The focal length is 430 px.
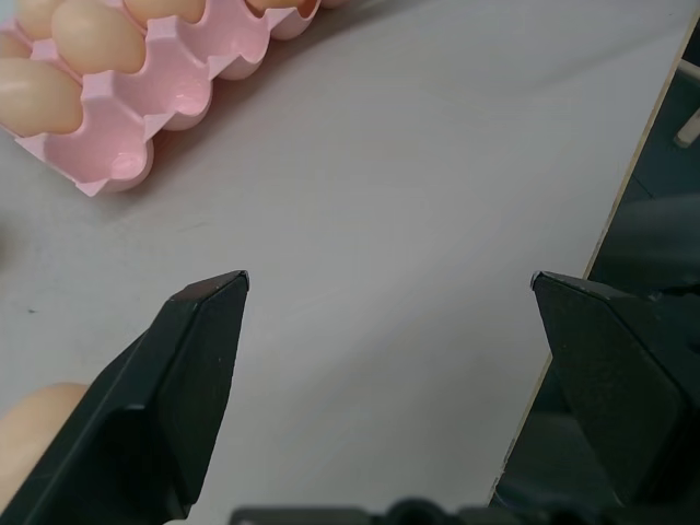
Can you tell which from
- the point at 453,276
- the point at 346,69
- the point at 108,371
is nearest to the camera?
the point at 108,371

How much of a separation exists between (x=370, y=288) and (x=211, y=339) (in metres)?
0.128

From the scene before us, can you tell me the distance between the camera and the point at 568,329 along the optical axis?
3.55 inches

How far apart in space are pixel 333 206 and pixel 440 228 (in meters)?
0.055

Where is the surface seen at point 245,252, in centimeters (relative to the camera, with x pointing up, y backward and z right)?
(0.6, -21.1, -5.1)

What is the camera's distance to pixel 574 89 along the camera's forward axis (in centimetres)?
25.2

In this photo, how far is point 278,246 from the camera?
0.695ft

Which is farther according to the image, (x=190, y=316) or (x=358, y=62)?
(x=358, y=62)

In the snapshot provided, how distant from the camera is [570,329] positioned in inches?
3.51

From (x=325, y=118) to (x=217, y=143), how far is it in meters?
0.063

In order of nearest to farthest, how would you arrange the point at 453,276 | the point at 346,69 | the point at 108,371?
the point at 108,371, the point at 453,276, the point at 346,69

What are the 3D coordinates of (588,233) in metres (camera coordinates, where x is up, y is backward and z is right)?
(0.016, -0.212, 0.118)

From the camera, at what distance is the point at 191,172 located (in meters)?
0.233

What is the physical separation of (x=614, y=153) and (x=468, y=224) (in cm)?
9.6

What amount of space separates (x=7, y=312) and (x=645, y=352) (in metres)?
0.249

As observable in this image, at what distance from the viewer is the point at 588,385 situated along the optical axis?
0.082 m

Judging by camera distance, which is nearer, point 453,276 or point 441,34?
point 453,276

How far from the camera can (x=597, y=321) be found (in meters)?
0.079

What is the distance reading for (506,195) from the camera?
8.74 inches

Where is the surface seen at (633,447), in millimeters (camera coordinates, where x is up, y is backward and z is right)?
(-29, -68, 45)

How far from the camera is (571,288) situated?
90 mm

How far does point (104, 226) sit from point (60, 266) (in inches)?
1.10

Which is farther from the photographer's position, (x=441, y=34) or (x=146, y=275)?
(x=441, y=34)
